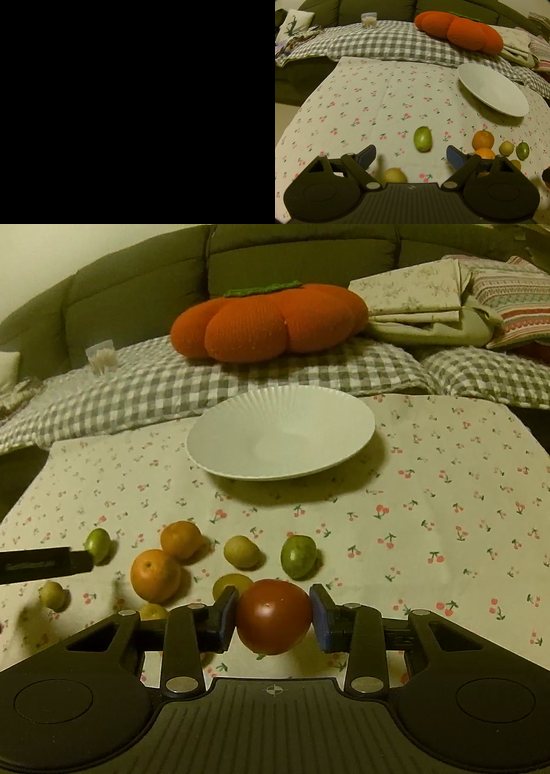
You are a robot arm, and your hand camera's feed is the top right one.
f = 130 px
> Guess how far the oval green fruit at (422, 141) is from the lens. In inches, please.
It's roughly 6.9 in from the lens.
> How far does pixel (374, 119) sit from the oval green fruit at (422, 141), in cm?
roughly 9.2 cm
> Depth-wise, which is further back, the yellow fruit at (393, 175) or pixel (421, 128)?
Farther: pixel (421, 128)
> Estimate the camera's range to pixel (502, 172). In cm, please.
6.0 cm from the camera.
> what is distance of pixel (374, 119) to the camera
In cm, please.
21.6 cm, roughly.
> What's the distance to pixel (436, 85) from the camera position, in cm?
Roughly 29.8 cm from the viewpoint.
